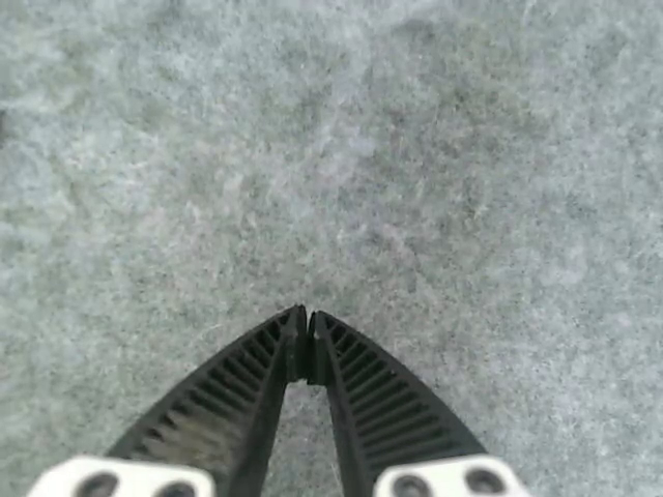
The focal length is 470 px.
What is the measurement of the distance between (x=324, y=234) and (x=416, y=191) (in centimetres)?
3.2

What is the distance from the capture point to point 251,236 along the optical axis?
130 mm

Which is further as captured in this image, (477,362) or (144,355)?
(477,362)

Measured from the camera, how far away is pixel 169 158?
0.416ft

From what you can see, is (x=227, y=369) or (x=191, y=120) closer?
(x=227, y=369)

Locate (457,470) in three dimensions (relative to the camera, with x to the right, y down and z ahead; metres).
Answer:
(0.018, 0.034, 0.072)

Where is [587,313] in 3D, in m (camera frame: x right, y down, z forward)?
(0.081, 0.021, 0.154)

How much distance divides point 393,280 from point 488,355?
0.039 metres

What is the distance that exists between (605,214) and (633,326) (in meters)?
0.039

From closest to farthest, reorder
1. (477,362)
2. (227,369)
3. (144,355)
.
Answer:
(227,369), (144,355), (477,362)

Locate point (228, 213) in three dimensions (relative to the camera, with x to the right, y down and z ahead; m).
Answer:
(-0.031, -0.010, 0.129)

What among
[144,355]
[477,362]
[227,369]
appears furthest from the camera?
[477,362]

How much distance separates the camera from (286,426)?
12.9 cm

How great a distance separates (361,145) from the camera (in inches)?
5.46

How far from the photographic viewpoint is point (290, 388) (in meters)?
0.130

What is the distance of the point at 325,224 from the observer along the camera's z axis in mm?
135

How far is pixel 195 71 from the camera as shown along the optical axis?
13.0 cm

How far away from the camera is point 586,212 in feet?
0.509

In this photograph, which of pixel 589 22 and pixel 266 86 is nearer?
pixel 266 86

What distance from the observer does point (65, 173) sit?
12.1cm

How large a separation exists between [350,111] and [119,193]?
6.8cm

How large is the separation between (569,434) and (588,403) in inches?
0.47

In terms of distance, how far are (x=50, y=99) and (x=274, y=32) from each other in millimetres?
62
